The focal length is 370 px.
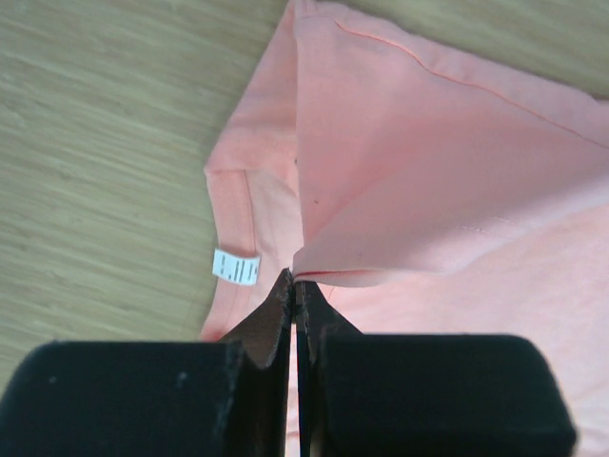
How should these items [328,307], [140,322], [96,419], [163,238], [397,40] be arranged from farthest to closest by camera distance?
[140,322] > [163,238] > [397,40] > [328,307] > [96,419]

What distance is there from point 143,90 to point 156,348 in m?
0.253

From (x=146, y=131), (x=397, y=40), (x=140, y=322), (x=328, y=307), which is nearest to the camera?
(x=328, y=307)

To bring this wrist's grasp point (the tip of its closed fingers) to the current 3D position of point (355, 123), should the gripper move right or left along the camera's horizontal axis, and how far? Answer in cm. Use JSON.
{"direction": "right", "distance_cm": 3.5}

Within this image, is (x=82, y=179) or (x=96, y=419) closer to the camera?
(x=96, y=419)

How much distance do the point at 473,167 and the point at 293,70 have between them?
0.129 metres

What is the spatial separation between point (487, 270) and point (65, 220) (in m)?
0.327

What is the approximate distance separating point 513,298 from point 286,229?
18.7cm

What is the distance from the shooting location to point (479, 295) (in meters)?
0.293

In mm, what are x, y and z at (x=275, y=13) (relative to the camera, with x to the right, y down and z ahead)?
(-18, -131, 224)

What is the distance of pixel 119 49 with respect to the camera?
0.236m

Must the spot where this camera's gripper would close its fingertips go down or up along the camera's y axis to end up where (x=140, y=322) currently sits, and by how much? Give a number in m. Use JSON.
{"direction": "down", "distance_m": 0.061}

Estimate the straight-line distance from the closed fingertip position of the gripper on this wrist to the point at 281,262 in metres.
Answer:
0.140

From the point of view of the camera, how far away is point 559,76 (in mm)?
230

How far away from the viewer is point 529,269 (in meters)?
0.284

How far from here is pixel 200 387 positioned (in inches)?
1.23

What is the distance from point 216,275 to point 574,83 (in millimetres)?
279

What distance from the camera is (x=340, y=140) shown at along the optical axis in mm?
244

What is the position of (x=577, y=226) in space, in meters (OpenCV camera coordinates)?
(0.196, -0.003, 0.267)

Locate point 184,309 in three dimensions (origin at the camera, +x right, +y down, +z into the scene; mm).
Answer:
(-102, 67, 314)

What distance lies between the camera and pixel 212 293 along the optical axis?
1.005 feet

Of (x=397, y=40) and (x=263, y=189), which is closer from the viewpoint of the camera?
(x=397, y=40)

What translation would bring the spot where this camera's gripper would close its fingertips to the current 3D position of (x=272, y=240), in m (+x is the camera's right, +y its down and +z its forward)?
(-0.021, -0.011, 0.133)

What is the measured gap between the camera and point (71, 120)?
255mm

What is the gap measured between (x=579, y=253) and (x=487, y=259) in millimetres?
67

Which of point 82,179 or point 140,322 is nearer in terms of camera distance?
point 82,179

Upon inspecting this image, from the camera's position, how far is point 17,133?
0.855ft
